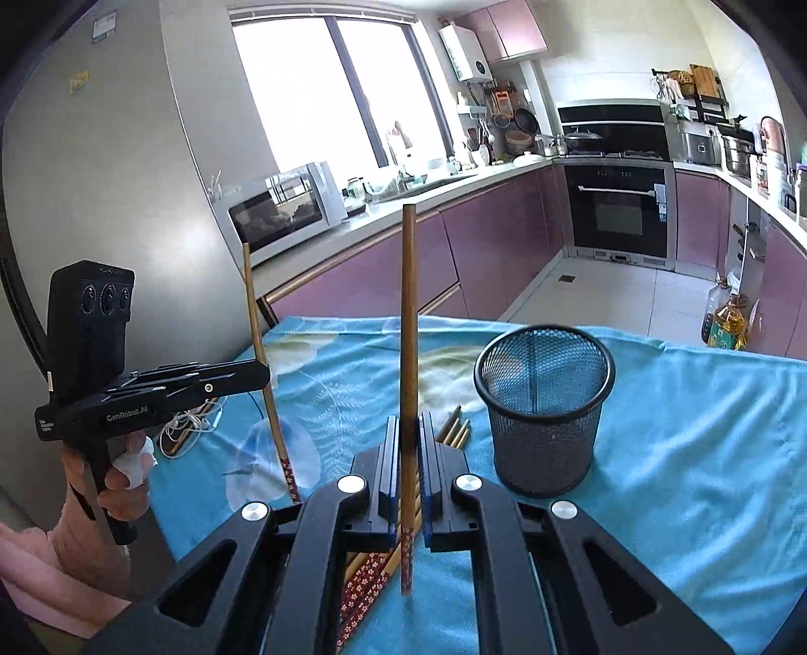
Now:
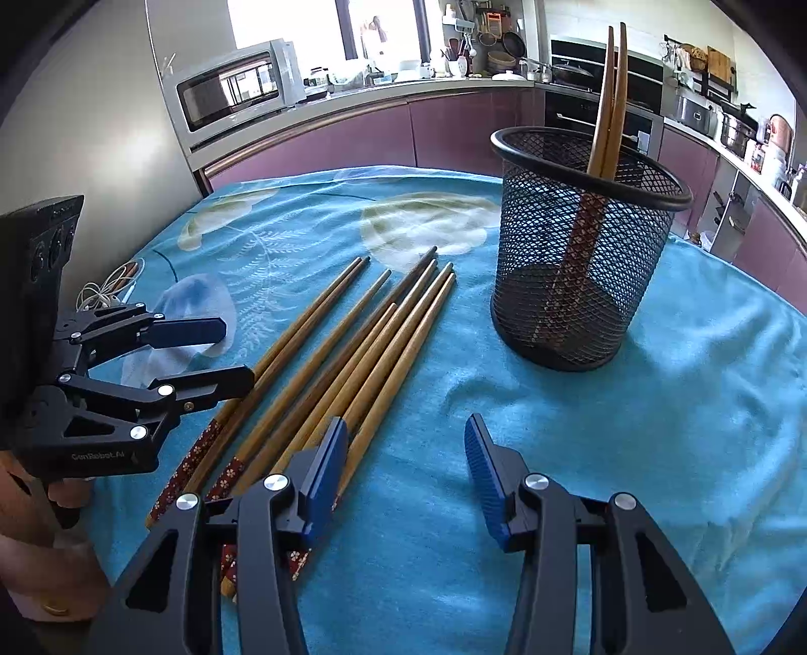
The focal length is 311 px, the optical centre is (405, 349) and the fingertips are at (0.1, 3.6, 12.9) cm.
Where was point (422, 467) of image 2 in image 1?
[440, 559]
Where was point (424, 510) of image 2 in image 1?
[440, 584]
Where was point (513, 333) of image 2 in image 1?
[504, 477]
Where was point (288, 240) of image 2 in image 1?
[352, 394]
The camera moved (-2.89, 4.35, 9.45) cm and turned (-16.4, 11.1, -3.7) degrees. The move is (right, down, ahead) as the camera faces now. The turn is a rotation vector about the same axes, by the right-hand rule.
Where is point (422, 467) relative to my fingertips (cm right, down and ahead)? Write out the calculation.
In image 1: (440, 559)
Lens distortion: too large to triangulate
Estimated depth: about 12.3 cm
Right of the camera: about 0.7 cm
Down from the camera: about 5.0 cm
Offset = (right, down, depth) - fingertips = (0.7, 5.0, 12.3) - (0.1, 3.6, 12.9) = (0.6, 1.4, -0.6) cm
Would closing now pinch that exact spot? maybe
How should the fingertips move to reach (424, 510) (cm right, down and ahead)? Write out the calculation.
In image 1: (440, 584)
Lens distortion: too large to triangulate
Estimated depth: about 11.1 cm
Right of the camera: about 0.8 cm
Down from the camera: about 6.4 cm
Offset = (right, down, depth) - fingertips = (0.8, 6.4, 11.1) - (0.1, 3.6, 12.9) = (0.7, 2.8, -1.8) cm
Would closing now pinch that exact spot? no
